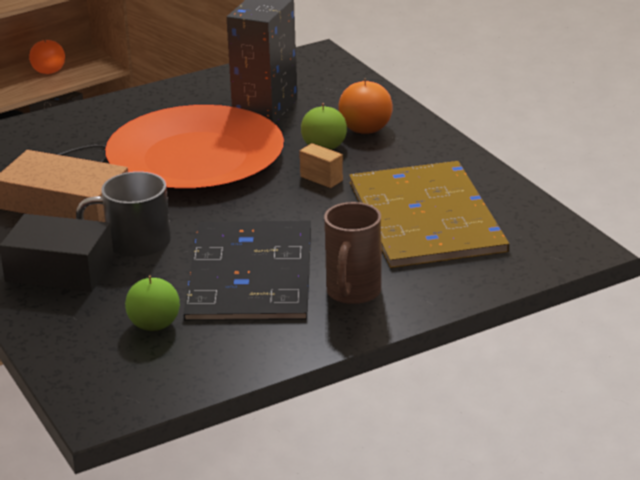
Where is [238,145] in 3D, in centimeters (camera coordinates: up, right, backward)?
(13.8, -11.9, -226.5)

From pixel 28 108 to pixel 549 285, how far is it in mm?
1772

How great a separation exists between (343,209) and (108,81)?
5.289 ft

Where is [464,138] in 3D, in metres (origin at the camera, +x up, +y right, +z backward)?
(0.149, 0.213, -2.275)

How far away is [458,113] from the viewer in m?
4.440

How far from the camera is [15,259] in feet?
6.380

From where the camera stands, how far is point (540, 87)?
4573 millimetres

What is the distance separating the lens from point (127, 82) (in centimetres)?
332.9

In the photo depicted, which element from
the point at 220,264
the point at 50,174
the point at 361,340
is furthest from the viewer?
the point at 50,174

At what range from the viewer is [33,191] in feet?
6.857

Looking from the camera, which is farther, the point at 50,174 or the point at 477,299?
the point at 50,174

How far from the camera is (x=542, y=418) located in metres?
3.221

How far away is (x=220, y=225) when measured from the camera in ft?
6.749

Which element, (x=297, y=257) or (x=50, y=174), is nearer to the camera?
(x=297, y=257)

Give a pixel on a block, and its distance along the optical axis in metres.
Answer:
(321, 165), 2.148 metres

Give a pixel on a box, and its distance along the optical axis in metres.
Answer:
[263,57], 2.270 metres

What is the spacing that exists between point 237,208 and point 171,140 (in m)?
0.225

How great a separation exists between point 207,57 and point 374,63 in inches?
67.95

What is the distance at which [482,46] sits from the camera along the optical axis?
15.863ft
